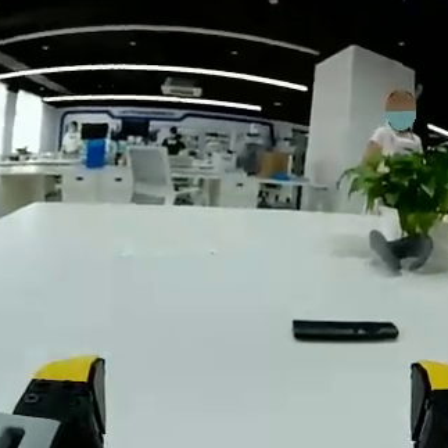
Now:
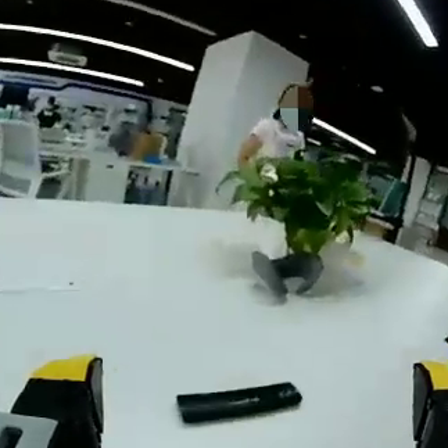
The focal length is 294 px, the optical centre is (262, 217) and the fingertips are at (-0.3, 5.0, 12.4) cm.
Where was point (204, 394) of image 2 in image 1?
[316, 322]
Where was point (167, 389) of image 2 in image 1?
[284, 317]
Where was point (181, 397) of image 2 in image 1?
[296, 321]
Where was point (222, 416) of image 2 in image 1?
[329, 339]
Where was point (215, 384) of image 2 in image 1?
[325, 317]
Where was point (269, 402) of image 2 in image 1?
[371, 334]
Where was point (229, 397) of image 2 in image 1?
[336, 326]
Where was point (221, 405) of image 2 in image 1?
[328, 331]
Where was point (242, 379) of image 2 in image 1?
[349, 317]
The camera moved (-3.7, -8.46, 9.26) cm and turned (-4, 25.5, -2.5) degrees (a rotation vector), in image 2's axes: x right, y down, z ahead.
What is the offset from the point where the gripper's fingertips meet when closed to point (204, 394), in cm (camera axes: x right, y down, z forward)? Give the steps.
In image 1: (316, 322)
Lens distortion: too large to triangulate
Depth ≈ 27.9 cm
Right of the camera ≈ -6.5 cm
Down from the camera ≈ 19.7 cm
Offset = (right, down, depth) − fingertips = (-6.5, 19.7, 27.9) − (-0.3, 5.0, 12.4) = (-6.2, 14.7, 15.5) cm
Between the fingers? no
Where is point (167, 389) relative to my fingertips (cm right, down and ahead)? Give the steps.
In image 1: (284, 317)
Lens distortion: too large to triangulate
Depth ≈ 28.6 cm
Right of the camera ≈ -11.1 cm
Down from the camera ≈ 19.9 cm
Offset = (right, down, depth) − fingertips = (-11.1, 19.9, 28.6) − (-0.3, 5.0, 12.4) = (-10.8, 14.9, 16.2) cm
Between the fingers? no
